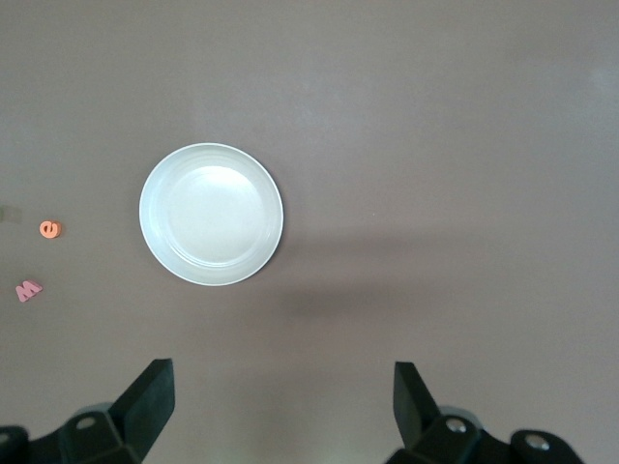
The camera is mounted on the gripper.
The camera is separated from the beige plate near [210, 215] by 53 cm.
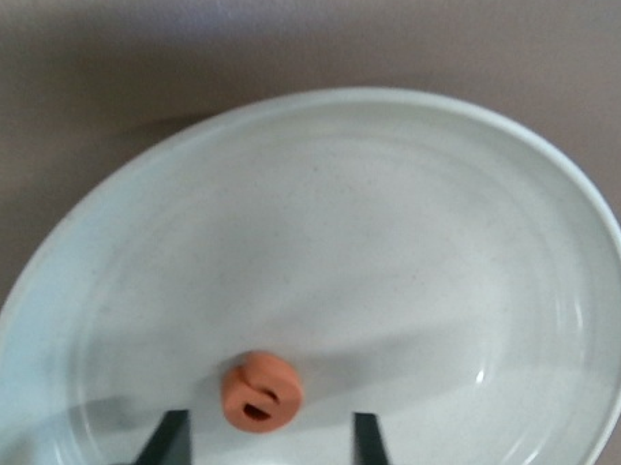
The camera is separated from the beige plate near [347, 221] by 16 cm.
